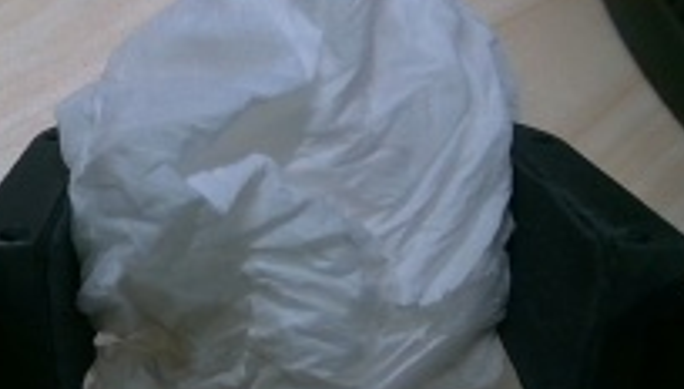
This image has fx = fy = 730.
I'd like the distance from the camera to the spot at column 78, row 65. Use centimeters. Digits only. 13.3
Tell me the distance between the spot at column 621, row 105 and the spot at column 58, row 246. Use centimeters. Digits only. 11.4
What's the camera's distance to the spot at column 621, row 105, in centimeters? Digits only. 14.9
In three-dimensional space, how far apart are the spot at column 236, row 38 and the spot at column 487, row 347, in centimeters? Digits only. 5.0
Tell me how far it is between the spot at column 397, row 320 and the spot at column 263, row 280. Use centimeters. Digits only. 1.6
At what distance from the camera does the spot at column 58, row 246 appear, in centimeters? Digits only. 7.6
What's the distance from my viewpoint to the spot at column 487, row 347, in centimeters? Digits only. 9.7
